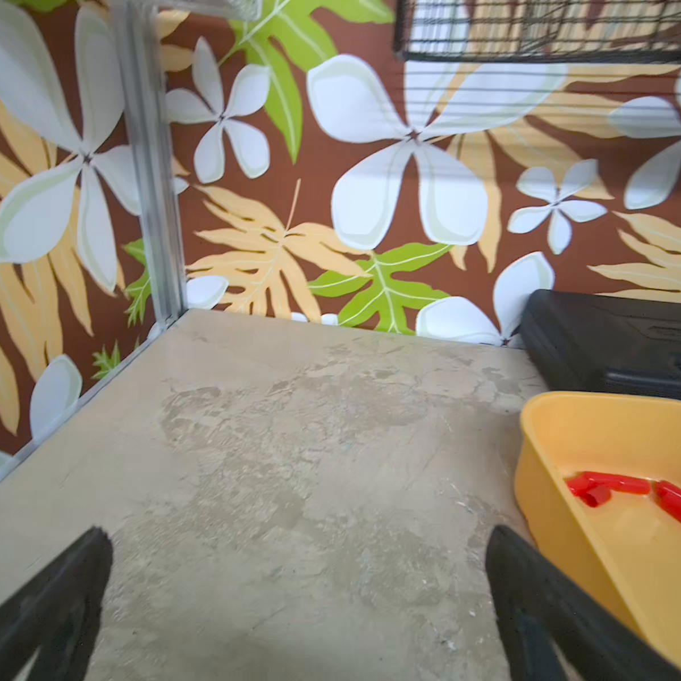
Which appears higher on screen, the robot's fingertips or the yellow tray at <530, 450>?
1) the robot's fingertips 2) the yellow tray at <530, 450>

2

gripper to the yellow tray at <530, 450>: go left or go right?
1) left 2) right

2

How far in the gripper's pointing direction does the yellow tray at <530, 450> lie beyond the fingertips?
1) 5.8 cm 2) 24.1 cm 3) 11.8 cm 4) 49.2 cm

3

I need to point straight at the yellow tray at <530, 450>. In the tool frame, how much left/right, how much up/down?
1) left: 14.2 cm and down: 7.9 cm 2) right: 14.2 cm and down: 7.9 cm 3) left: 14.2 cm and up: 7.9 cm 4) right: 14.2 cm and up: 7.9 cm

2

